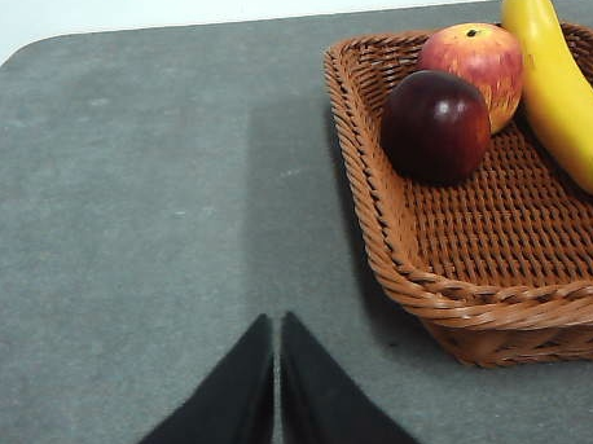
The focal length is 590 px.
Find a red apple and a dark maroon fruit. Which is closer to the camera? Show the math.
Red apple: at (479, 52), depth: about 36.6 cm
Dark maroon fruit: at (436, 114), depth: about 32.7 cm
Compare the depths: 32.7 < 36.6
Answer: dark maroon fruit
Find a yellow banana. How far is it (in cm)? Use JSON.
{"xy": [592, 143], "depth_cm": 31.7}
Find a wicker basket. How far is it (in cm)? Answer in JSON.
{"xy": [519, 267], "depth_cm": 29.2}
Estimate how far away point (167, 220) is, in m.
0.364
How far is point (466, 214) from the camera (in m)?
0.331
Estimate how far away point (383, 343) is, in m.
0.269
